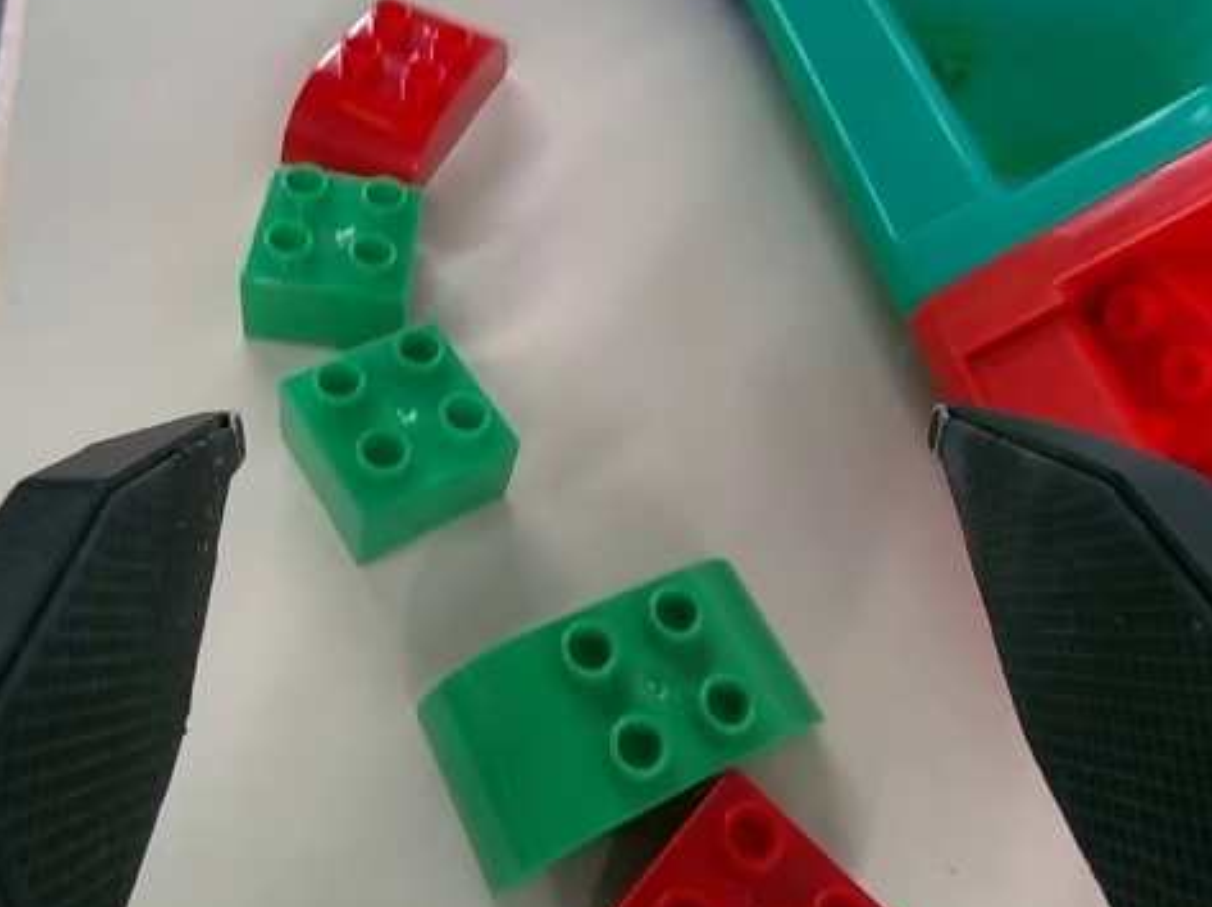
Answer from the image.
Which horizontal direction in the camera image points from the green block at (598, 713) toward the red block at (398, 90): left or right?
Left.
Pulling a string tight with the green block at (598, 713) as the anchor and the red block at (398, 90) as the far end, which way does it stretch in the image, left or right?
Left.
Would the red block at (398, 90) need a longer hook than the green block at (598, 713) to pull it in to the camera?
Yes.
